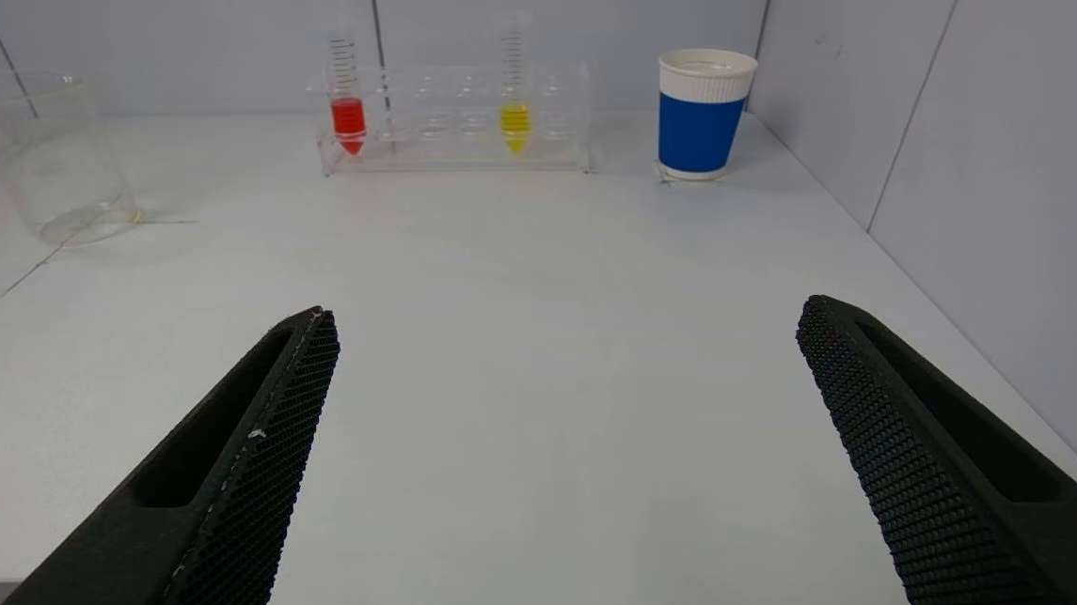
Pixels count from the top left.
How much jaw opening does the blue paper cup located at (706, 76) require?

6.3cm

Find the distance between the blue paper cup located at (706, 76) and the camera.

45.7cm

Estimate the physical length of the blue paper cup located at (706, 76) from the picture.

11.1cm

